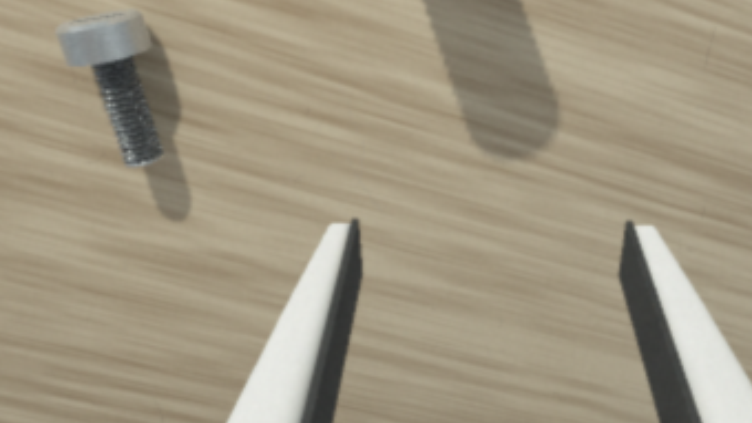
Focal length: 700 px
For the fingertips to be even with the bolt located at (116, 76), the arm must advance 15 cm.
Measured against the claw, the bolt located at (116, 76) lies left.
